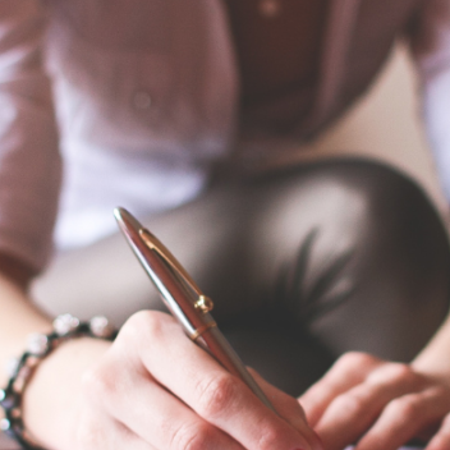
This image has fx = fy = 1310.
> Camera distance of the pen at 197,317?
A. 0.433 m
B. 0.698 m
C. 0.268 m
A. 0.433 m
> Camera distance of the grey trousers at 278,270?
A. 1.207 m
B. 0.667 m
B. 0.667 m
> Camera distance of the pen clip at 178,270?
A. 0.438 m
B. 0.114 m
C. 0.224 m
A. 0.438 m
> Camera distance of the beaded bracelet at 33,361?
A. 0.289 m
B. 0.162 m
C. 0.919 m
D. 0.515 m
D. 0.515 m
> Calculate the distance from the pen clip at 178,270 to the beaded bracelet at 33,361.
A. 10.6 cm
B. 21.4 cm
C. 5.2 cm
A. 10.6 cm
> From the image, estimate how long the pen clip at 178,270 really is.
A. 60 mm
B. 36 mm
B. 36 mm
